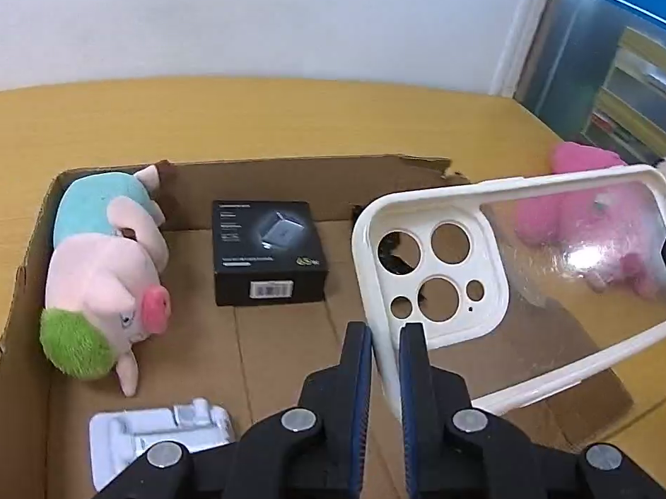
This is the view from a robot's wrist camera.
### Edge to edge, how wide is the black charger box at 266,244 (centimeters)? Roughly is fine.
around 10 centimeters

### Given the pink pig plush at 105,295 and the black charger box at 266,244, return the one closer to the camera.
the pink pig plush

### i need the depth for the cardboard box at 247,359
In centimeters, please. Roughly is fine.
around 33 centimeters

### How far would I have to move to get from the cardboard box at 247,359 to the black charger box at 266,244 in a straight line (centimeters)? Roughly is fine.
around 10 centimeters

